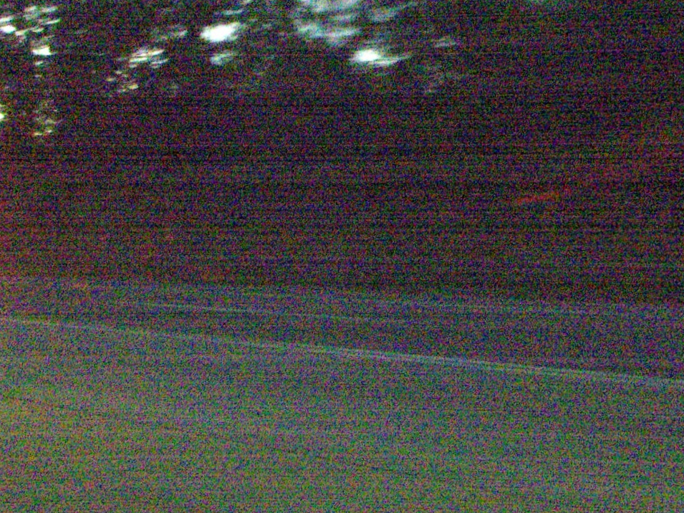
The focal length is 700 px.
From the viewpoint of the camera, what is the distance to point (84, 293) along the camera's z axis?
57.1 feet

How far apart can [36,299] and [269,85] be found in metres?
48.0

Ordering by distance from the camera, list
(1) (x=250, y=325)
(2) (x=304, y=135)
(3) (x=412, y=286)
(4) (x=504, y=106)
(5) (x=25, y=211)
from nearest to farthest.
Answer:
1. (1) (x=250, y=325)
2. (3) (x=412, y=286)
3. (4) (x=504, y=106)
4. (5) (x=25, y=211)
5. (2) (x=304, y=135)

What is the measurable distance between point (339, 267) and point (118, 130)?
2337 centimetres

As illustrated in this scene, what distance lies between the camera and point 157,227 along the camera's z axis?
2985cm

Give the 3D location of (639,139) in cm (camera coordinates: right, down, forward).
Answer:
(940, -360, 2337)

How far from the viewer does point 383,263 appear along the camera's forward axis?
20796 millimetres

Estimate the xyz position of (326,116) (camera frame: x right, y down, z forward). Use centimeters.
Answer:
(-87, -694, 3617)

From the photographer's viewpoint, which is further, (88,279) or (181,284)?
(88,279)

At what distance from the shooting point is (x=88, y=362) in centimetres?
802

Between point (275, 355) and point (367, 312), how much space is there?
5.19 m

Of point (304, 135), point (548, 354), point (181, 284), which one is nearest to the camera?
point (548, 354)

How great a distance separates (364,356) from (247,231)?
19214 mm

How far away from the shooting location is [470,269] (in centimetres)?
1960

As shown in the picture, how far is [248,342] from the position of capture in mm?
9807

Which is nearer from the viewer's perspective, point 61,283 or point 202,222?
point 61,283

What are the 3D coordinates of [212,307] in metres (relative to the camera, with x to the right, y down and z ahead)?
(-2.71, 1.02, 14.51)

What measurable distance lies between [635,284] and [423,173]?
1018cm

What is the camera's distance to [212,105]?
37.8m

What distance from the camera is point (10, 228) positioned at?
33.6 m

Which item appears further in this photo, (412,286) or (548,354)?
(412,286)

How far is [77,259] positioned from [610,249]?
17.5 meters

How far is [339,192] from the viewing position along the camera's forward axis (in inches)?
1073
